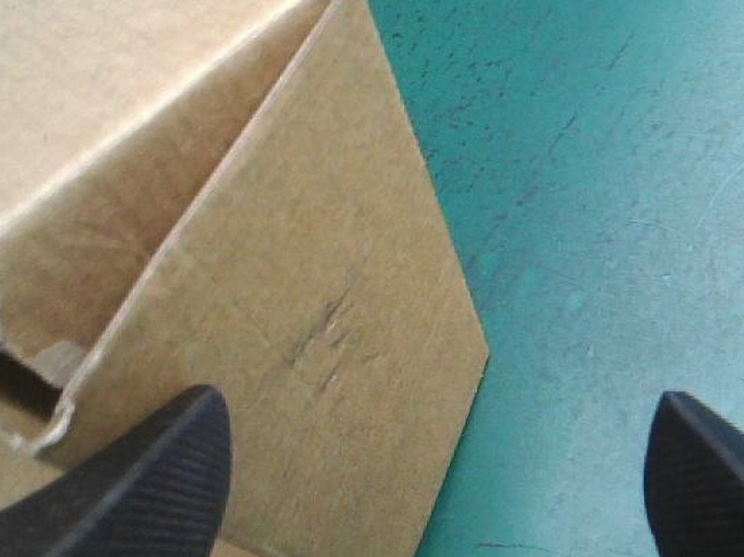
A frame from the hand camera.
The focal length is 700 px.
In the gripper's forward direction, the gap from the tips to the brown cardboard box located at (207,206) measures 0.2 in.
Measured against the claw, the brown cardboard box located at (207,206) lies left.
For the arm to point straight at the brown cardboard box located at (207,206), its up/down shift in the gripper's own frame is 1.6 in up.
